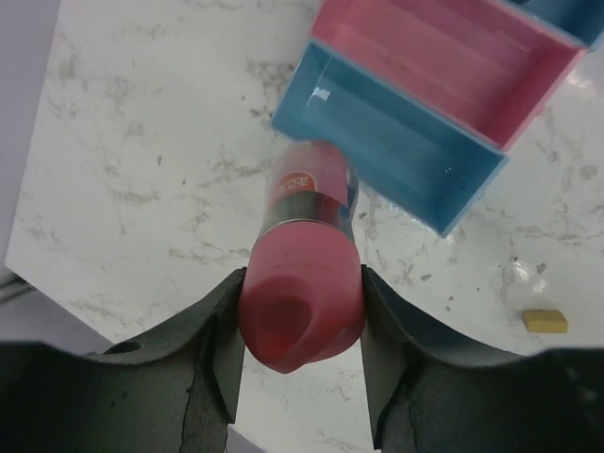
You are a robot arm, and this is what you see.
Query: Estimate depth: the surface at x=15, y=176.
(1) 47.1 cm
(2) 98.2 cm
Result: 1
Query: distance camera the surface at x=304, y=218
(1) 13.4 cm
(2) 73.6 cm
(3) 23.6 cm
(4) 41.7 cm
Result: 1
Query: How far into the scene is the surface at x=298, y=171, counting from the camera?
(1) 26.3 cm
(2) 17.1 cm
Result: 2
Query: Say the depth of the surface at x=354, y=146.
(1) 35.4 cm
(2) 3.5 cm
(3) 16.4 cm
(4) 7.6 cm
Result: 1
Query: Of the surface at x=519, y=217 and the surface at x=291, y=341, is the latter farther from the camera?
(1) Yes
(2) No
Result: 2
